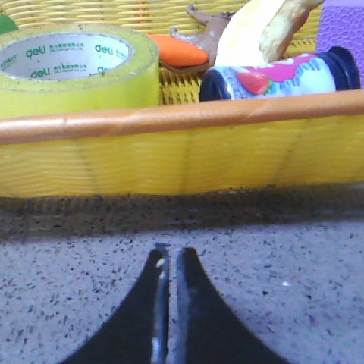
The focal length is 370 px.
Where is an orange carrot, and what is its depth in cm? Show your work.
Location: (179, 51)
Opposite edges: (173, 67), (179, 40)
Span in the image = √((179 − 173)² + (67 − 40)²) = 28 px
Real span ≈ 2.3 cm
Depth = focal length × real span ÷ span in the image = 370 × 2.3 ÷ 28 = 30.4 cm
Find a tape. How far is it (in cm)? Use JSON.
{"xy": [60, 70], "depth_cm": 26.2}
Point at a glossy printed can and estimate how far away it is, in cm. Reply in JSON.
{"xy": [279, 73], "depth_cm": 19.9}
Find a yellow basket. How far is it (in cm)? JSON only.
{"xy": [151, 156], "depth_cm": 15.0}
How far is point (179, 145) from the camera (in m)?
0.145
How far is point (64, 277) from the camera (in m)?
0.162
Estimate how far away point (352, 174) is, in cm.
18.1
